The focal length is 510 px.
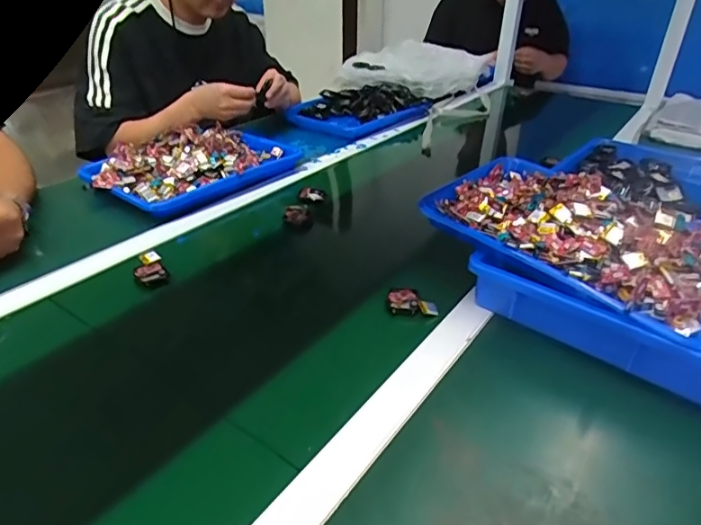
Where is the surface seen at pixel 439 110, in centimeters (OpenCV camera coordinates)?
(22.3, -38.2, 127.6)

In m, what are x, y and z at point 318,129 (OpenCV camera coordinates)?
(-0.073, -0.301, 1.148)

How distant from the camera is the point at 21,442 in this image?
0.538 meters

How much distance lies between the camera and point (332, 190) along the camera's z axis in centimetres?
228.2

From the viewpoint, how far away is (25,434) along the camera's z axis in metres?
0.542

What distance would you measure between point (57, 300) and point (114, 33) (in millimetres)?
700

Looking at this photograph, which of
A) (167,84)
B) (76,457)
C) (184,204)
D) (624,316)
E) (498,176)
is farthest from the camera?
(167,84)

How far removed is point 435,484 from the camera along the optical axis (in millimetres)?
396

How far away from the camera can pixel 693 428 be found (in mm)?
469

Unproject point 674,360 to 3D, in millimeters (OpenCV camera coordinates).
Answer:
(298, 90, 468)

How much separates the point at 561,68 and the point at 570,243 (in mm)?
1591

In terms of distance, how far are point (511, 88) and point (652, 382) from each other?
1263 millimetres

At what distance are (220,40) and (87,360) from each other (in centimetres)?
92.6

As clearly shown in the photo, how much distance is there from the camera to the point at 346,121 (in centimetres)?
124.8

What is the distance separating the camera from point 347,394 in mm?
486

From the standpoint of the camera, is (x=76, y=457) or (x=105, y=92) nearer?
(x=76, y=457)

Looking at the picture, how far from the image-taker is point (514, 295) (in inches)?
21.60

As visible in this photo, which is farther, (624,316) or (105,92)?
(105,92)

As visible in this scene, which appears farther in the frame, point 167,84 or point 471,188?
point 167,84

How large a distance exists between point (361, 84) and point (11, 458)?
118.2 centimetres

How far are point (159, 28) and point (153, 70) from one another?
0.307ft

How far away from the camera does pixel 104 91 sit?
1.066 metres

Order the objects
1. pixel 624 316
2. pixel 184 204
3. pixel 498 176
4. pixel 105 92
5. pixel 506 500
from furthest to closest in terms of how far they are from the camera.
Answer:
pixel 105 92 > pixel 184 204 > pixel 498 176 > pixel 624 316 > pixel 506 500
